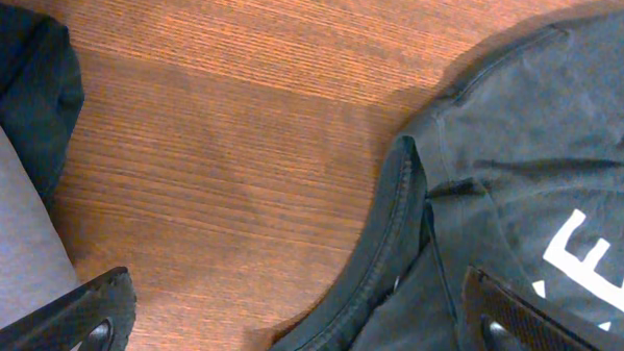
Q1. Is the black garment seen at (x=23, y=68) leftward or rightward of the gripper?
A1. Left.

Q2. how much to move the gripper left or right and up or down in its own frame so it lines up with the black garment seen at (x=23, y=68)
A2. Left: 139 millimetres, up: 42 millimetres.

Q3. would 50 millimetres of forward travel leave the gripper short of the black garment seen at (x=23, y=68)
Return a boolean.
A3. True

